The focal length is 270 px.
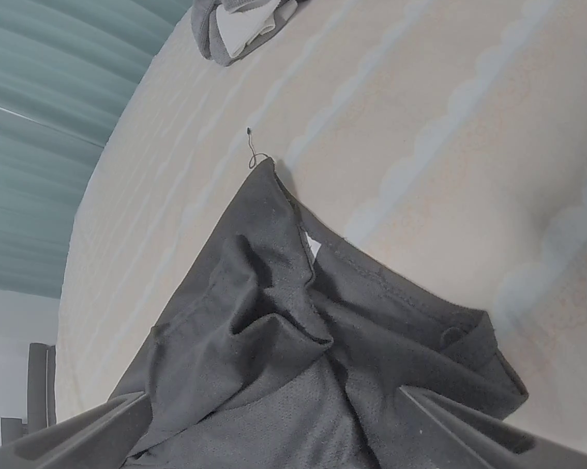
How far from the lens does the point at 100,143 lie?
131.3cm

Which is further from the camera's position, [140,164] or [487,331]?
[140,164]

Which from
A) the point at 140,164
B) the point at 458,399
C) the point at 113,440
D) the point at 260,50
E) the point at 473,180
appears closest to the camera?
the point at 113,440

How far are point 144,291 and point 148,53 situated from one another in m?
1.43

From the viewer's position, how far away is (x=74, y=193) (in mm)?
1419

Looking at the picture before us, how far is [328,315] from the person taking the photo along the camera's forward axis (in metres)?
0.12

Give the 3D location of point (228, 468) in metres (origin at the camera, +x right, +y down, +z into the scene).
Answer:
(-0.037, 0.143, 0.125)

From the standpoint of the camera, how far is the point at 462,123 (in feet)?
0.39

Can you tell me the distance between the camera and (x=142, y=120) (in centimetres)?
59.8

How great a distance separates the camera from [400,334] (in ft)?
0.34

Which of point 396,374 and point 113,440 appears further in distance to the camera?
point 396,374

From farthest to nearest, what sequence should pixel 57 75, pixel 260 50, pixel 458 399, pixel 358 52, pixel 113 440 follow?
1. pixel 57 75
2. pixel 260 50
3. pixel 358 52
4. pixel 458 399
5. pixel 113 440

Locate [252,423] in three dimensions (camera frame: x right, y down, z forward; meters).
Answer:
(-0.022, 0.106, 0.128)

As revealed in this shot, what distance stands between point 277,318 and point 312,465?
7.5 cm

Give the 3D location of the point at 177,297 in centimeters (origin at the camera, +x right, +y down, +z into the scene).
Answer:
(-10.1, 5.4, 21.6)

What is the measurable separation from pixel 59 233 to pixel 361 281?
2231mm

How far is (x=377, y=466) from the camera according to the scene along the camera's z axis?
0.290 feet

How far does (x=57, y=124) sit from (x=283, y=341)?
175.9 centimetres

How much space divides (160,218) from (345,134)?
252 mm

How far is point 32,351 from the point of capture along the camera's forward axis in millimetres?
1440

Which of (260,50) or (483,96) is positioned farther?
(260,50)

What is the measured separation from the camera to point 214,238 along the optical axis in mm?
200

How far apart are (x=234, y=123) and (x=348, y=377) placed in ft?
0.81
